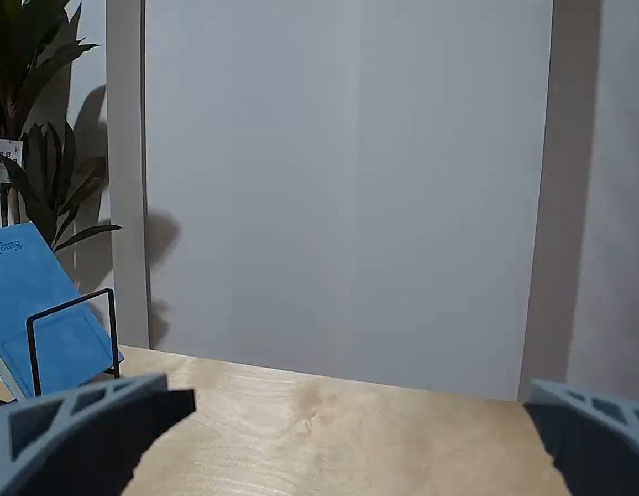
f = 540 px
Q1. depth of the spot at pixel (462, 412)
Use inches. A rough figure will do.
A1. 25in, roughly.

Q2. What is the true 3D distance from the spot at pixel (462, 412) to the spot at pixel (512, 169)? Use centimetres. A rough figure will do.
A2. About 90cm.

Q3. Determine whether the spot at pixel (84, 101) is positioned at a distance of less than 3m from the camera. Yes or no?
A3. yes

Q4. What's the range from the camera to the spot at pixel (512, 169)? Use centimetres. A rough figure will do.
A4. Roughly 136cm from the viewpoint.

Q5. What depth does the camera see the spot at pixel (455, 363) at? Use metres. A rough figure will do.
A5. 1.51m, roughly.

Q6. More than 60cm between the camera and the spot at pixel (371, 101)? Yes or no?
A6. yes

